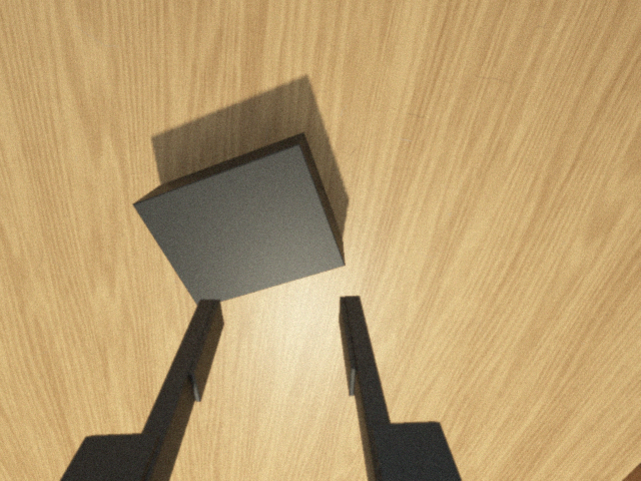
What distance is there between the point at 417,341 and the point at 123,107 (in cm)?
32.1

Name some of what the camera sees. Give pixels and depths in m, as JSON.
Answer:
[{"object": "box", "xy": [246, 222], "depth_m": 0.233}]

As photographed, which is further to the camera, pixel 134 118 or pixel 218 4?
pixel 134 118

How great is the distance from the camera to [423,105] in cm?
23.8

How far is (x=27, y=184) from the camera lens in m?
0.270

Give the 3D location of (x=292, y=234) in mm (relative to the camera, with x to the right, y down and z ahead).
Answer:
(-19, -4, 237)

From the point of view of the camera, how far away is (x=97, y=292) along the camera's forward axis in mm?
316

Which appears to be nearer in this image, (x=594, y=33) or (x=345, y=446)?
(x=594, y=33)

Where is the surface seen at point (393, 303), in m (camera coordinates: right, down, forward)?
(0.068, 0.058, 0.316)

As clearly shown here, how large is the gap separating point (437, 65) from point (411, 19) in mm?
33

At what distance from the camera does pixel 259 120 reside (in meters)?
0.245

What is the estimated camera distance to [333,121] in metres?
0.244

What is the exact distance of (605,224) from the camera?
27.6cm

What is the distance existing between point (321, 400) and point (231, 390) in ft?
0.326

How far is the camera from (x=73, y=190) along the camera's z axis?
0.891ft

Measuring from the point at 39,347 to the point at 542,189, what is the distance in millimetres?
494

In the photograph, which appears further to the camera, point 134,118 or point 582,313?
point 582,313

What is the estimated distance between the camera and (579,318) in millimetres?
320
